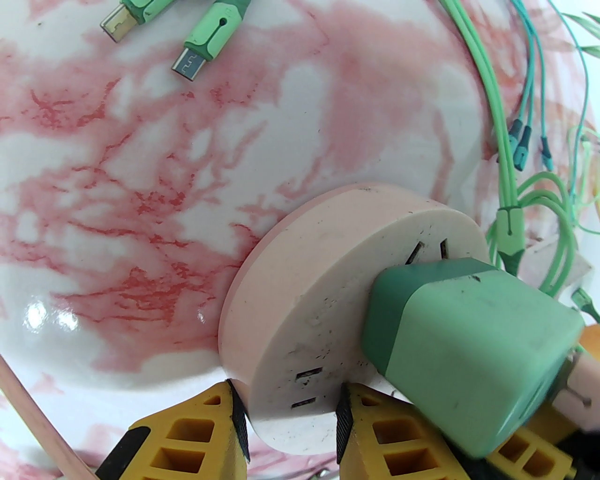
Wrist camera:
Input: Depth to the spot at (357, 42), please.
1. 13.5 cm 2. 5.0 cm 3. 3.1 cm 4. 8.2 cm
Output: 4
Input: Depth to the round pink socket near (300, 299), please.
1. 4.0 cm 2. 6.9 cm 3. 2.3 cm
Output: 2
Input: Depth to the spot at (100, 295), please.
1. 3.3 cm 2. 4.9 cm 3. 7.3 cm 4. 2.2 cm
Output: 3
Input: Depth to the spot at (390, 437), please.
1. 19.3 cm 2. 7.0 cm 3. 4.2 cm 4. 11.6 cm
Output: 2
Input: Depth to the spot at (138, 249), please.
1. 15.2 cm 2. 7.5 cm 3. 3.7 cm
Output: 2
